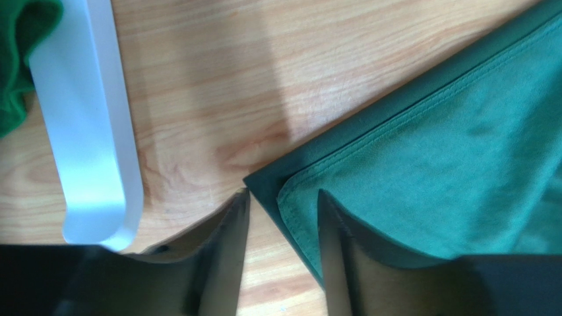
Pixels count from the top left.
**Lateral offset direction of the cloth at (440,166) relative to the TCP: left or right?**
Right

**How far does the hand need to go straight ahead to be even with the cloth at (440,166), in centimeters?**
2 cm

